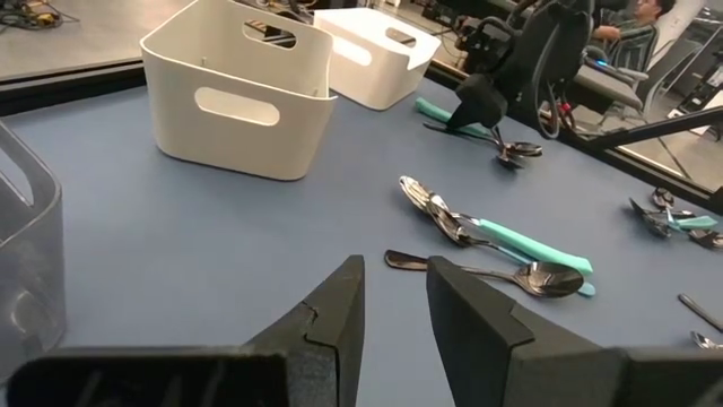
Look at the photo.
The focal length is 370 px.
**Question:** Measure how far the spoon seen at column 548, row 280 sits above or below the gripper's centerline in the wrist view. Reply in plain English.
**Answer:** Target offset 0.106 meters down.

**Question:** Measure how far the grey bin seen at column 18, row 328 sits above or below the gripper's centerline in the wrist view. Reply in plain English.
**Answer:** Target offset 0.037 meters down.

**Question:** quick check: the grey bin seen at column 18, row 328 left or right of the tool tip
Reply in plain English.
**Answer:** Looks like left.

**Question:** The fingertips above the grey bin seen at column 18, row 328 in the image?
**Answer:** Yes.

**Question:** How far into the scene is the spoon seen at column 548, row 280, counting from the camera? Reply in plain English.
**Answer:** That's 0.304 meters.

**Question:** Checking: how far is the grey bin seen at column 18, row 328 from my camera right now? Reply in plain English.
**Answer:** That's 0.140 meters.

